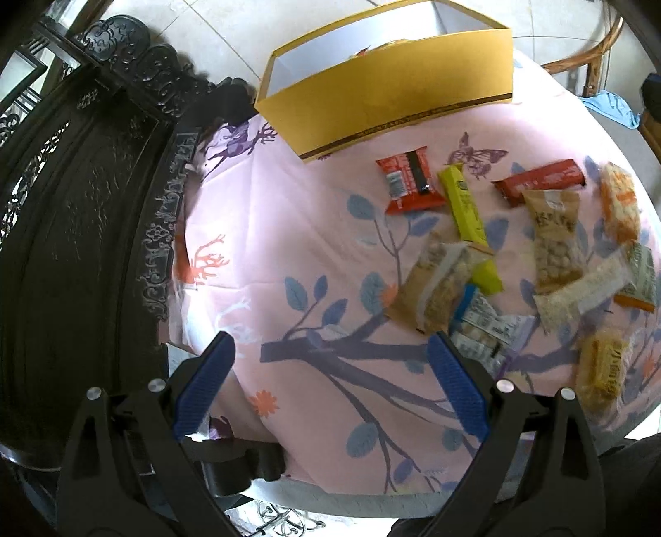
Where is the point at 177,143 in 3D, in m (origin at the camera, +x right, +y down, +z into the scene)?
(-0.341, -0.267, 0.446)

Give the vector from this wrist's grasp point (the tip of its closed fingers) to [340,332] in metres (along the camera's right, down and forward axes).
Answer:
(0.010, 0.034, 0.114)

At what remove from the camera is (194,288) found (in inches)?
14.42

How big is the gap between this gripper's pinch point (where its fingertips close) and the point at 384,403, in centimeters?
12.5

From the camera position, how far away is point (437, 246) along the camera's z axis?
0.20 m

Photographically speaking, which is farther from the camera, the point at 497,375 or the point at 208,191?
the point at 208,191

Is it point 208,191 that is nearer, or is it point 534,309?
point 534,309

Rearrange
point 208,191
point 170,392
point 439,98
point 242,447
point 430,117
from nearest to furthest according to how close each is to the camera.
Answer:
point 170,392 → point 242,447 → point 439,98 → point 430,117 → point 208,191

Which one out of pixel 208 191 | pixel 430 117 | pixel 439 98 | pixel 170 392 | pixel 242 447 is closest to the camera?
pixel 170 392

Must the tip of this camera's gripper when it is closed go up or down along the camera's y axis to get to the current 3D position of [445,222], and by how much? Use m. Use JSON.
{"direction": "up", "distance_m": 0.075}

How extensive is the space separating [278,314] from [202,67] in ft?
1.93

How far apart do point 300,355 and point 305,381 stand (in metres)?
0.03

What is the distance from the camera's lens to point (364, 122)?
0.28 metres

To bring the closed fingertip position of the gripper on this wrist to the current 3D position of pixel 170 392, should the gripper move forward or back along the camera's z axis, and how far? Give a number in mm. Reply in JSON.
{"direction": "back", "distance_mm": 67}

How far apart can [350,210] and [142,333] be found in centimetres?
33.1

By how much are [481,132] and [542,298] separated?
0.20 meters

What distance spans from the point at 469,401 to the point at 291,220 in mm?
292

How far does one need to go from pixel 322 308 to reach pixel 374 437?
14.3 cm

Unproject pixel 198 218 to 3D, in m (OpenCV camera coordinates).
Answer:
(-0.244, -0.083, 0.422)

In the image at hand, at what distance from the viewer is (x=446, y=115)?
268 millimetres

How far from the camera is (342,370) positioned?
0.747 feet

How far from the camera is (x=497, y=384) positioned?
0.07 m

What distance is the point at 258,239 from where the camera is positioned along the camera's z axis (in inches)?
13.37

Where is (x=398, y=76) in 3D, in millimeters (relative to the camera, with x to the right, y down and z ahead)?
(76, -208, 218)

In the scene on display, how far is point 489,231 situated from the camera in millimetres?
209

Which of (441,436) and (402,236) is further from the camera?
(402,236)

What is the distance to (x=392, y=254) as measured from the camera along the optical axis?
24.8 centimetres
